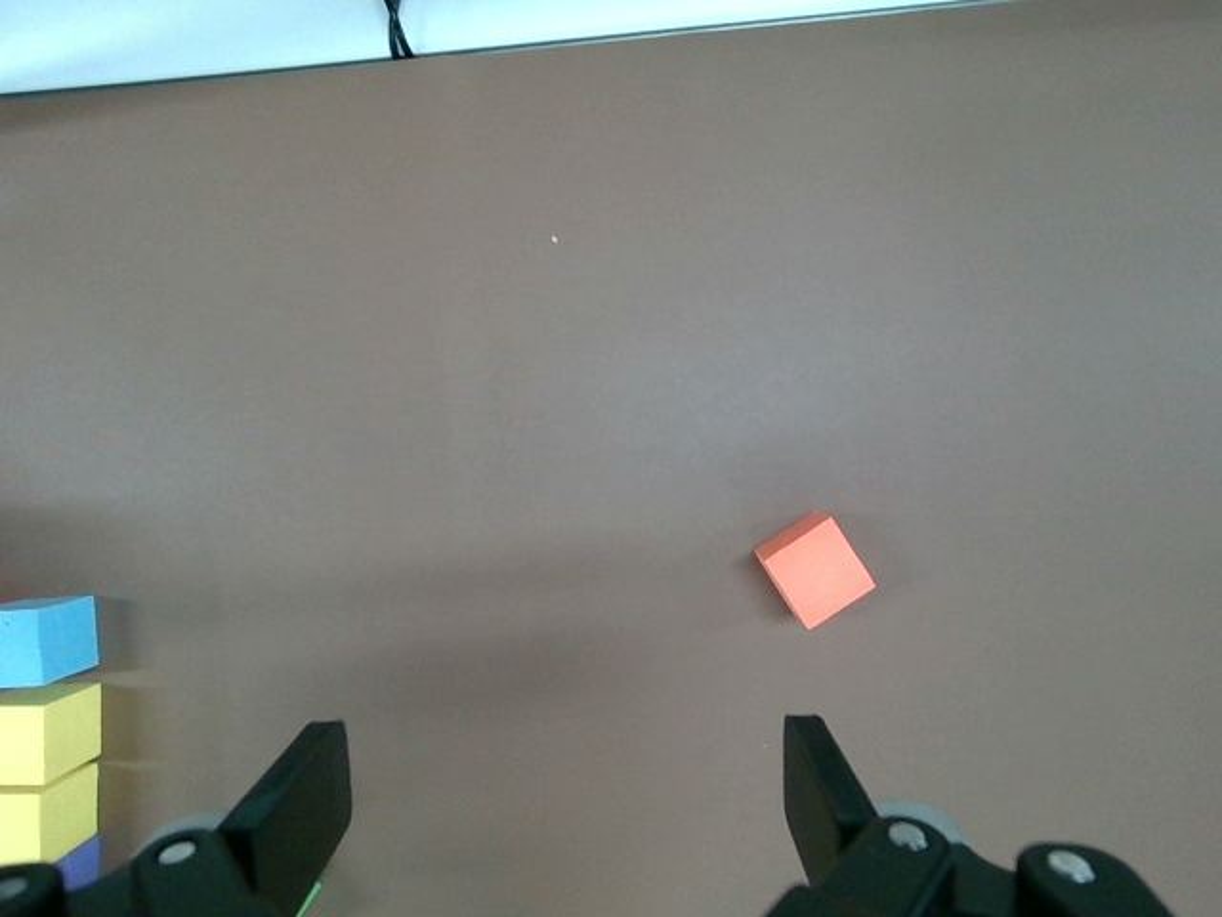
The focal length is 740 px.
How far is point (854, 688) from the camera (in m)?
0.604
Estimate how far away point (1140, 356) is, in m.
0.596
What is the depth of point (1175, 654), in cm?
59.6
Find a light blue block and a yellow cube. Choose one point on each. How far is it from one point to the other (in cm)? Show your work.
Light blue block: at (48, 635), depth: about 56.6 cm
Yellow cube: at (48, 725), depth: about 56.1 cm
Difference across the image: about 6.8 cm
Depth difference = 56.6 - 56.1 = 0.5 cm
Distance = sqrt(difference across the image^2 + depth difference^2) = sqrt(6.8^2 + 0.5^2) = 6.8 cm
